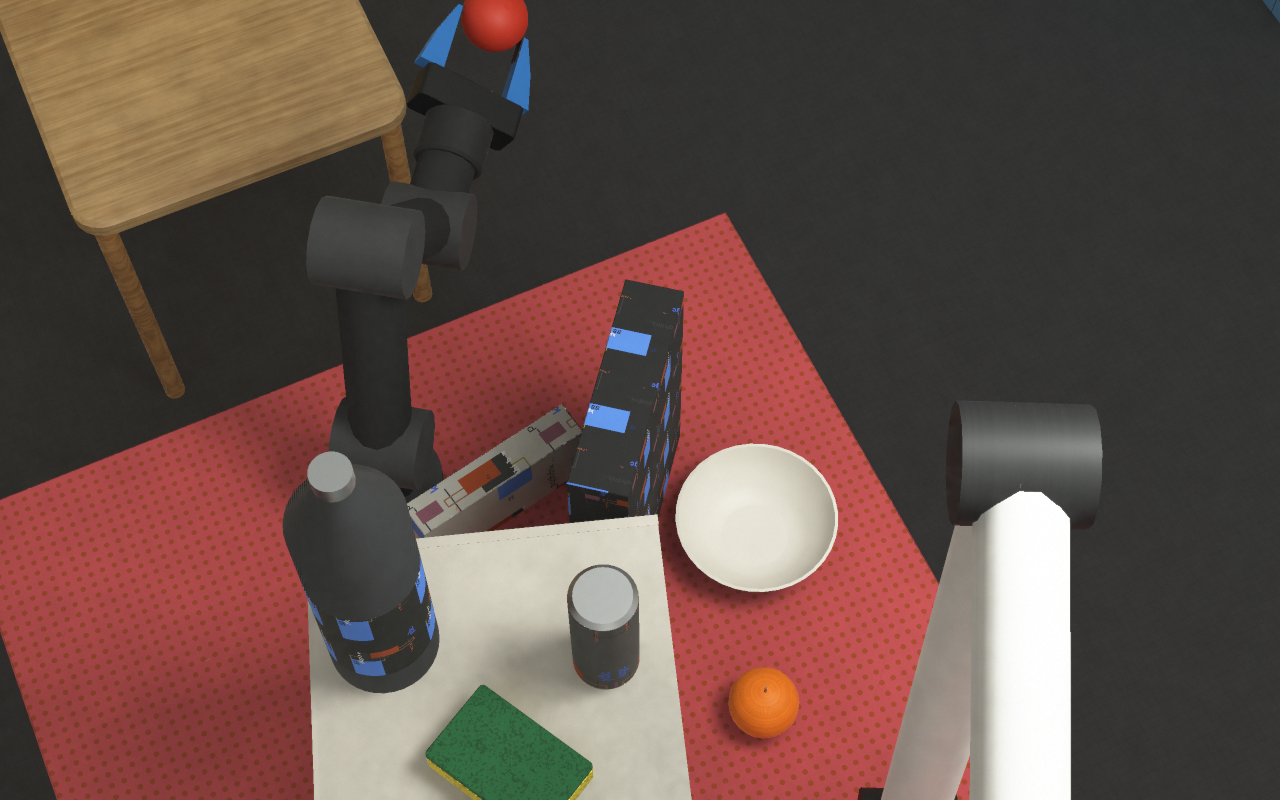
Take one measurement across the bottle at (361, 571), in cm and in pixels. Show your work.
Physical size ≈ 8.6 cm
Edges: (304, 590), (419, 552)
Size in the image = √((419 − 304)² + (590 − 552)²) = 121 px
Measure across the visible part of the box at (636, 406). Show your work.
Physical size ≈ 21.3 cm
Edges: (607, 518), (668, 288)
Size in the image = √((668 − 607)² + (518 − 288)²) = 238 px
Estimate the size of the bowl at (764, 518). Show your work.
Physical size ≈ 15.5 cm
Edges: (676, 518), (837, 518)
Size in the image = 837 − 676 = 161 px
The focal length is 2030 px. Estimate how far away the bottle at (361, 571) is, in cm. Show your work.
Distance from the camera = focal length × physical size ÷ size in the image = 2030 × 8.6 ÷ 121 = 144.3 cm
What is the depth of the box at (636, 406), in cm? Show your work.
Distance from the camera = focal length × physical size ÷ size in the image = 2030 × 21.3 ÷ 238 = 181.7 cm
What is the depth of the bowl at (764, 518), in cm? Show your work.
Distance from the camera = focal length × physical size ÷ size in the image = 2030 × 15.5 ÷ 161 = 195.4 cm
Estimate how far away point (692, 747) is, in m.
1.885
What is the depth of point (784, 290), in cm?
297.3
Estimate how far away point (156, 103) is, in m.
2.571
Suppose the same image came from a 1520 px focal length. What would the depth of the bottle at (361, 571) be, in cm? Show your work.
Distance from the camera = focal length × physical size ÷ size in the image = 1520 × 8.6 ÷ 121 = 108.0 cm
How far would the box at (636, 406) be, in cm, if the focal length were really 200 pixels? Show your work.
Distance from the camera = focal length × physical size ÷ size in the image = 200 × 21.3 ÷ 238 = 17.9 cm
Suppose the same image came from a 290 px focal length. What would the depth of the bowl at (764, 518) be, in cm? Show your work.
Distance from the camera = focal length × physical size ÷ size in the image = 290 × 15.5 ÷ 161 = 27.9 cm
